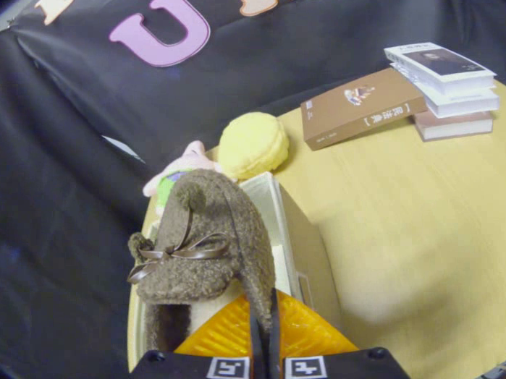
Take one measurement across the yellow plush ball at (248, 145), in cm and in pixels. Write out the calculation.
Physical size: about 15.3 cm
Edges: (217, 158), (285, 131)
Apparent size = sqrt((285 - 217)^2 + (158 - 131)^2) = 73 px
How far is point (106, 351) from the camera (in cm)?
41.2
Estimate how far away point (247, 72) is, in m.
0.66
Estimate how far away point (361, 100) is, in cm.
43.4
